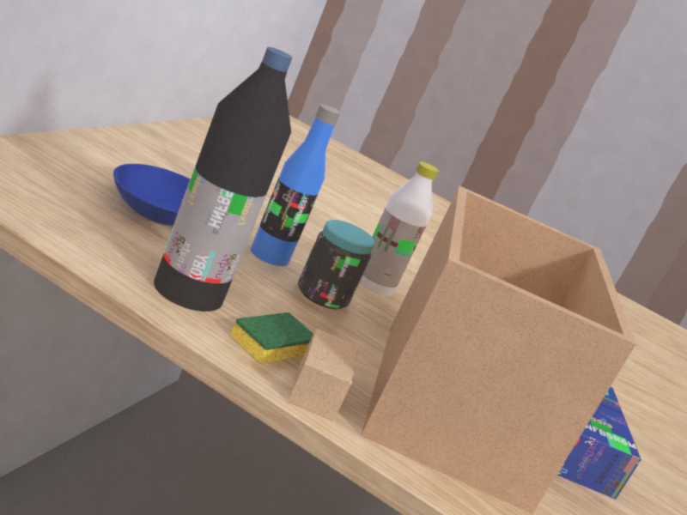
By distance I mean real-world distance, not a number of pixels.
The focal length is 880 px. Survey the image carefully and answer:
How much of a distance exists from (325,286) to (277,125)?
27.8cm

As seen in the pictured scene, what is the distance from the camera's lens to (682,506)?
1.087m

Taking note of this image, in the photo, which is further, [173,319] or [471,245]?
[471,245]

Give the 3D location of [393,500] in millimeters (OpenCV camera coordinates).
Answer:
(51, 247, 896)

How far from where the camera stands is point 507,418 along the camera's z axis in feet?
2.973

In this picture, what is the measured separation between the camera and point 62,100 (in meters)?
1.351

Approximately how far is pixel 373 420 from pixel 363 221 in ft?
2.235

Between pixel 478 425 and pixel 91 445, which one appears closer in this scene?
pixel 478 425

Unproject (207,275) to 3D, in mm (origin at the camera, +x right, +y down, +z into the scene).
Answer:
(-157, 20, 1021)

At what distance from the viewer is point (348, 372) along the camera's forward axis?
0.943 metres

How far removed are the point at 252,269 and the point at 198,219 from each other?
0.718ft

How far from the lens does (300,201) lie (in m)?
1.210

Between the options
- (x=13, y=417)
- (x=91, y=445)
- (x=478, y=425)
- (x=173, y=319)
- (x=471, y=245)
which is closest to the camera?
(x=478, y=425)

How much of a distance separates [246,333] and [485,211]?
0.354m

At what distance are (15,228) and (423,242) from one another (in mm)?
772

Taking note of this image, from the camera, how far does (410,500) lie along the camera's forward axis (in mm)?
888

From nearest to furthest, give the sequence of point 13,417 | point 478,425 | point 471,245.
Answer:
point 478,425 < point 471,245 < point 13,417

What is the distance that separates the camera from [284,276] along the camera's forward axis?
4.022 feet

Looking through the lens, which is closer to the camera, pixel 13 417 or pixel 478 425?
pixel 478 425

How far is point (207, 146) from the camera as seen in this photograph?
0.982m

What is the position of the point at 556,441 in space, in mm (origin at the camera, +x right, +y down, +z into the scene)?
(219, 189, 906)

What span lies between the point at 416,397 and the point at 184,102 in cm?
94.0

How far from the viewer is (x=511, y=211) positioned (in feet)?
3.711
